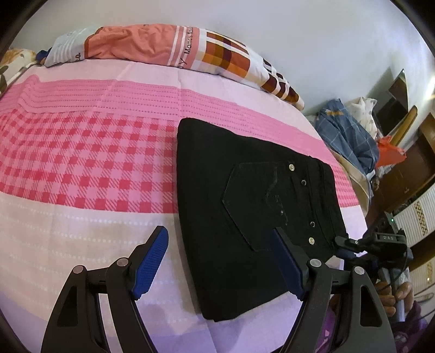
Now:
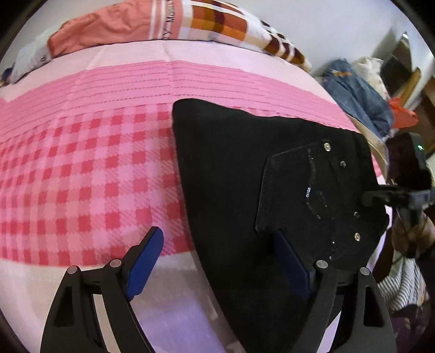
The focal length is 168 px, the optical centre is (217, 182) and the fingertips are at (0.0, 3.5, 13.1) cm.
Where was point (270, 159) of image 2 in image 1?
[238, 164]
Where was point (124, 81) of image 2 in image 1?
[145, 98]
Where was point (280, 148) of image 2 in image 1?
[250, 160]
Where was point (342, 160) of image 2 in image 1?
[303, 179]
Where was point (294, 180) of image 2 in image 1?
[255, 184]
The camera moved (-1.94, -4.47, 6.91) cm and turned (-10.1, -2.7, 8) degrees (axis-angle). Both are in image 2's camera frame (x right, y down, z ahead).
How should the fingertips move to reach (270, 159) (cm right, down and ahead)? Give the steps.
Match in image 1: (238, 164)
Lens distortion: small
Corrected for the turn = (238, 164) rotated by (10.1, 2.7, -8) degrees = (242, 130)
Disparity in y = 130 - 159 = -29 px
Pixels from centre = 130 - 182 = -52 px
Depth = (focal length * move down - pixels from centre * move ahead) / disparity = (168 * (-4.47) - (-52) * 6.91) / (-29) = (-750.96 - (-359.32)) / (-29) = -391.64 / (-29) = 13.5 cm
Right of the camera: about 4.4 cm
Down from the camera: about -1.9 cm
From the fingertips = (right, down, depth) - fingertips = (4.4, -1.9, 13.5) - (0.0, 3.5, 13.1) = (4.4, -5.4, 0.4) cm
Between the fingers? no
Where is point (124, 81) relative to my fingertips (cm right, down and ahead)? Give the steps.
Match in image 1: (145, 98)
Lens distortion: too large to triangulate
Estimated depth: about 18.4 cm
Right of the camera: about -13.6 cm
Down from the camera: about -14.8 cm
From the fingertips = (right, down, depth) - fingertips = (-13.6, -14.8, 18.4) - (0.0, 3.5, 13.1) = (-13.6, -18.3, 5.3) cm
Between the fingers? no
